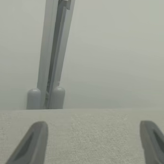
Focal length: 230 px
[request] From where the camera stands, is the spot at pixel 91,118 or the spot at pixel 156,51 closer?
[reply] the spot at pixel 91,118
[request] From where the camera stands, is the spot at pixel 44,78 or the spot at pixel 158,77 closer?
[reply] the spot at pixel 44,78
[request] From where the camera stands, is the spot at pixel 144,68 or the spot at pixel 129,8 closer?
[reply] the spot at pixel 129,8
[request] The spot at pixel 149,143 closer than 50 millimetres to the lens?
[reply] no
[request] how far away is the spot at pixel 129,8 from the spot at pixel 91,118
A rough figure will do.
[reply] 390 millimetres
